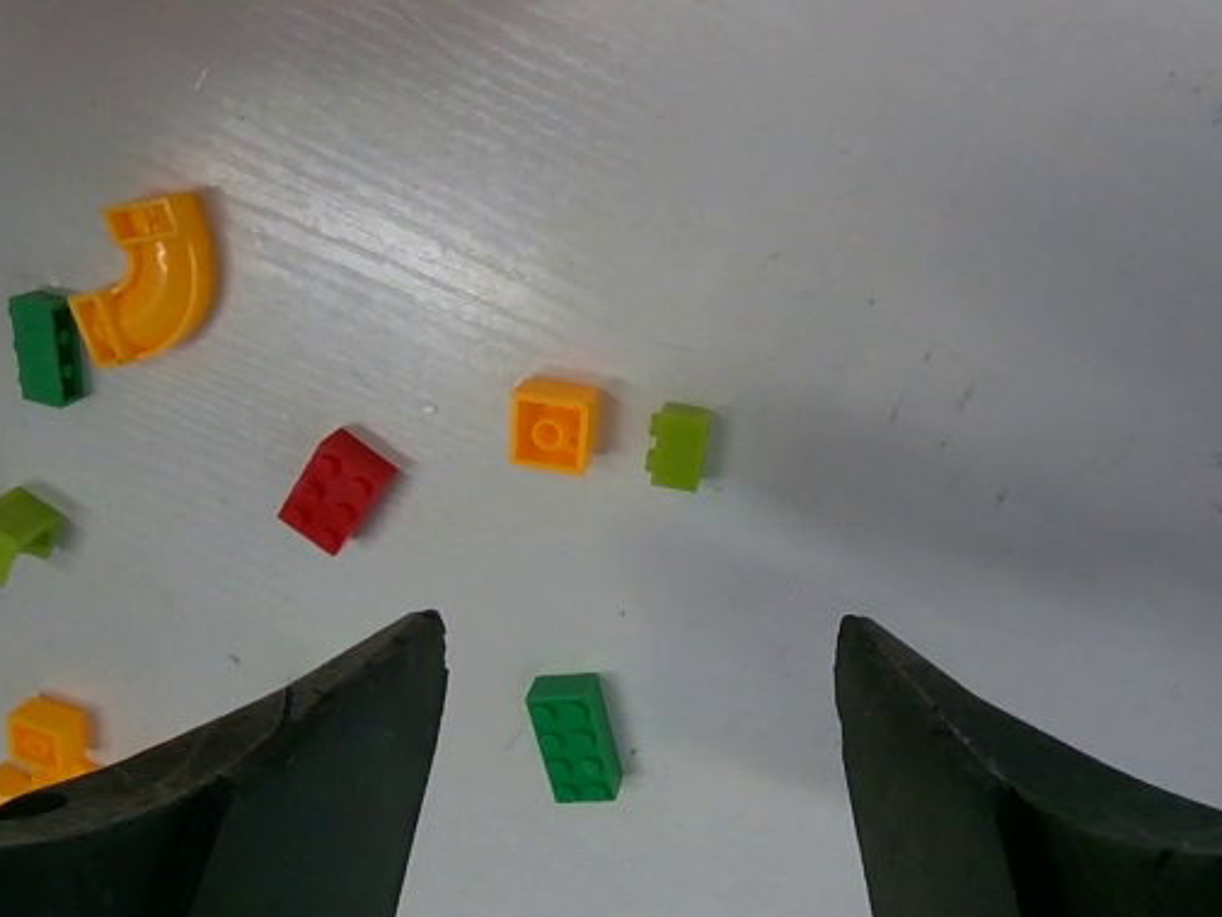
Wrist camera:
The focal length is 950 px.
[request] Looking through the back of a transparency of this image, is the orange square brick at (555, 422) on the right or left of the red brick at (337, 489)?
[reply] left
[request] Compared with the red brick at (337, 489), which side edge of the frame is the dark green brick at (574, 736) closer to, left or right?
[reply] right
